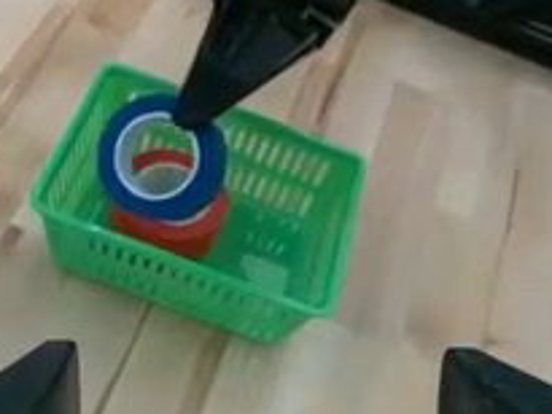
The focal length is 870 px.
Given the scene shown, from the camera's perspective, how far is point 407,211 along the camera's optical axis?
0.614 m

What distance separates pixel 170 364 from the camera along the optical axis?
47.4cm

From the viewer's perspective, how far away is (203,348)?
48.7cm

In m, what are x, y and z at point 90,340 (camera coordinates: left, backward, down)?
(0.102, -0.466, 0.072)

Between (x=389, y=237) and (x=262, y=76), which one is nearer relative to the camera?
(x=262, y=76)

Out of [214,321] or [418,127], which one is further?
[418,127]

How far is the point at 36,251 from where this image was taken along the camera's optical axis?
0.489m

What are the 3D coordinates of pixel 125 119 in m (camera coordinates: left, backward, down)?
(0.085, -0.478, -0.048)

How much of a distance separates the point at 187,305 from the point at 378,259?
0.497 feet

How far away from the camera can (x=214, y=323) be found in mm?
489

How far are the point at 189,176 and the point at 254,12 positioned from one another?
105 mm

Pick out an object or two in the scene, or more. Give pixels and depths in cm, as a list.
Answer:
- blue roll (162,165): 49.6 cm
- green basket (273,264): 53.3 cm

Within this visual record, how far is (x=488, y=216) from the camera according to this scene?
637mm

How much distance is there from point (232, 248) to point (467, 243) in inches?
6.96

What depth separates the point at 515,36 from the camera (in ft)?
2.563

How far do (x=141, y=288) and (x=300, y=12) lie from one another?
175 mm

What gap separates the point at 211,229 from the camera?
49.1 cm
